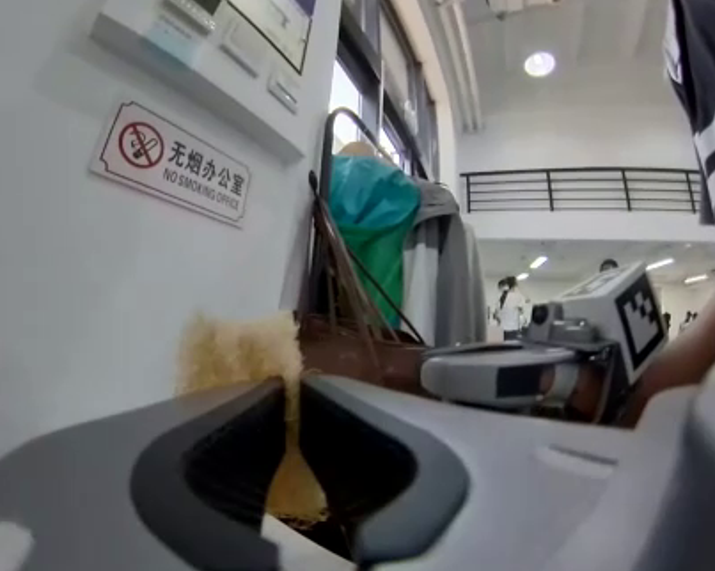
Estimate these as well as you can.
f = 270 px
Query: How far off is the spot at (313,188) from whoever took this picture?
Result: approx. 52.2 cm
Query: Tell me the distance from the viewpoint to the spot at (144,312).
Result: approx. 28.0 cm
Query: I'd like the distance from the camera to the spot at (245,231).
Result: approx. 43.0 cm
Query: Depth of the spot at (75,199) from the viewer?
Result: approx. 18.0 cm
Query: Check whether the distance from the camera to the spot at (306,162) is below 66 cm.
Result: yep
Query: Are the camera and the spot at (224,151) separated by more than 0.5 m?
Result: nope
